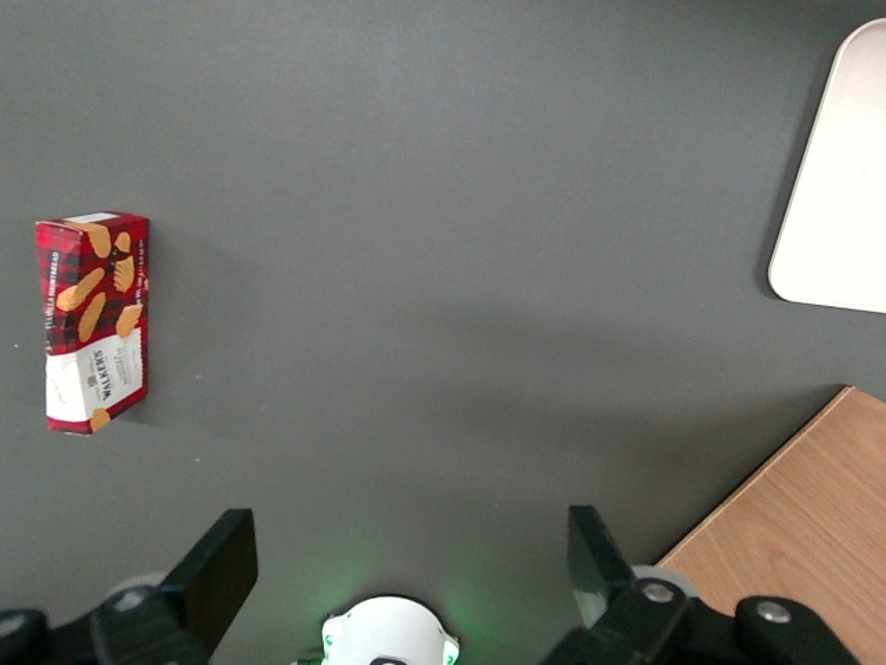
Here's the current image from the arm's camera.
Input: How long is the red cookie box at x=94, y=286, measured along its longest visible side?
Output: 21.9 centimetres end to end.
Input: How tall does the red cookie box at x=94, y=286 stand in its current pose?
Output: It stands 10.8 centimetres high.
